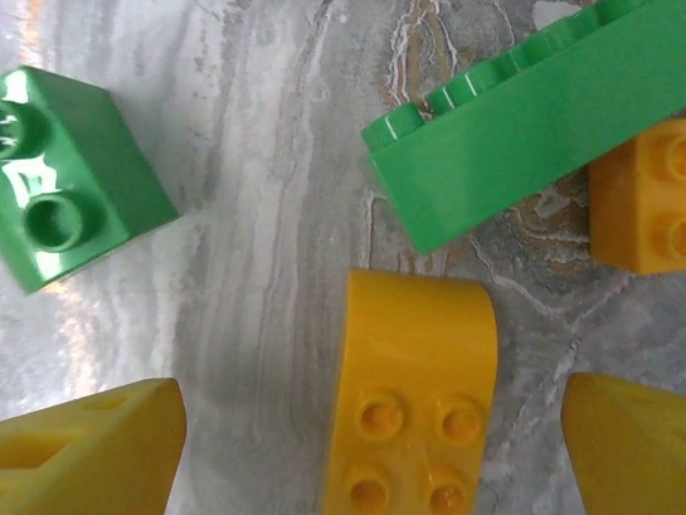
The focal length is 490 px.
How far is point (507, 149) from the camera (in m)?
0.081
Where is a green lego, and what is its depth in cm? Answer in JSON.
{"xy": [61, 184], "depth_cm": 7.8}
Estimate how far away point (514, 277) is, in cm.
11.8
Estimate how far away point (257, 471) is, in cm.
11.6
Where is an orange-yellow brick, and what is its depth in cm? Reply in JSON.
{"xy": [419, 348], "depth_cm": 9.8}
